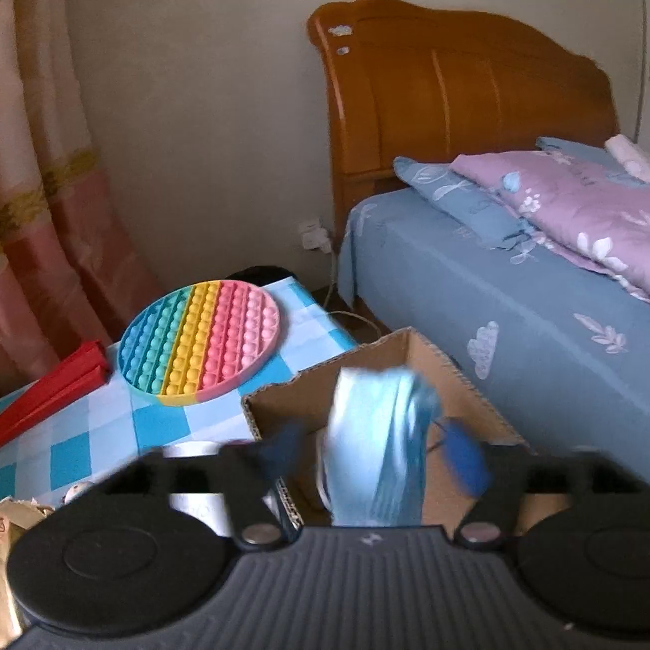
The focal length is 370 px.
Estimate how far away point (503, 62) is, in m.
1.052
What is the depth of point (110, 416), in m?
0.302
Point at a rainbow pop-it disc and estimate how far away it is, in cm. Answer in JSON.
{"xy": [204, 337], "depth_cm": 37.8}
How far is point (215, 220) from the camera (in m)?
1.008
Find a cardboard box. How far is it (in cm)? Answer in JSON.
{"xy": [306, 398], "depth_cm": 25.9}
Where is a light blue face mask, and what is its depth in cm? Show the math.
Position in the image: (381, 414)
Edges: (324, 438), (425, 456)
Apparent size = √((425 - 324)² + (456 - 438)²) = 103 px
Real size ≈ 3.7 cm
Distance = focal length · real size / apparent size = 370 · 3.7 / 103 = 13.3 cm
